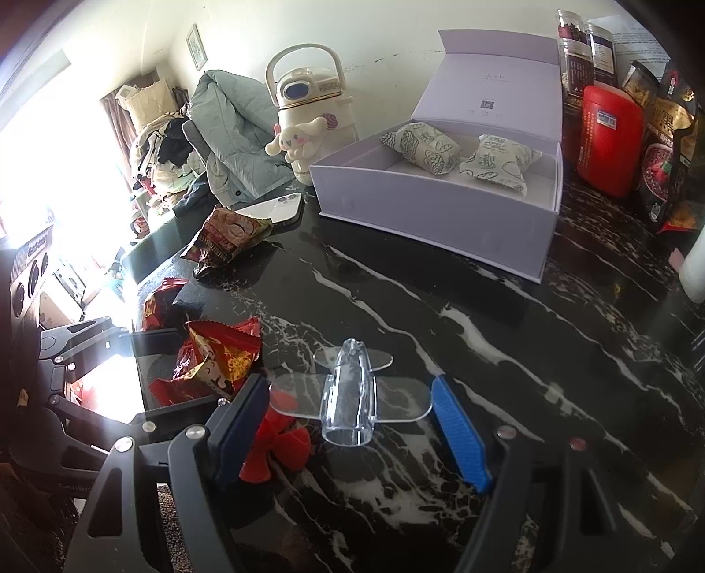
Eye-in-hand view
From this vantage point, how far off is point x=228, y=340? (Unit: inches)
6.2
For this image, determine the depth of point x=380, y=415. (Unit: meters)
0.130
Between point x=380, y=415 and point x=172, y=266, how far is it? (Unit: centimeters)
32.4
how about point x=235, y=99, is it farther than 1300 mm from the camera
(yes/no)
No
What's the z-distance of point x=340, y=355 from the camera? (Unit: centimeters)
15.1
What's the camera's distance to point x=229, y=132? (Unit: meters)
0.634
